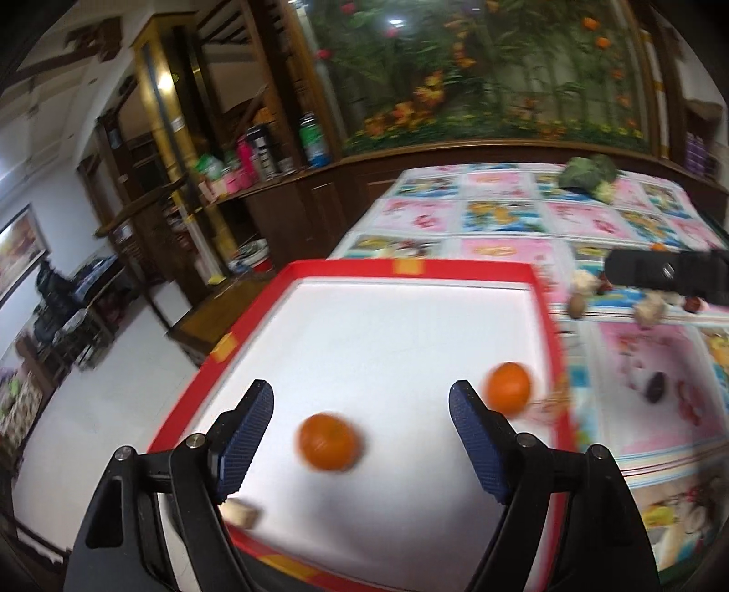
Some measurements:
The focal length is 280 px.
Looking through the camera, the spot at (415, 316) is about 24.2 cm away.
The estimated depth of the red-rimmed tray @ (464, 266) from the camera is 25.3 cm.
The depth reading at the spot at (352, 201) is 147.8 cm.
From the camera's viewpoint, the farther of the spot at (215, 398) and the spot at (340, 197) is the spot at (340, 197).
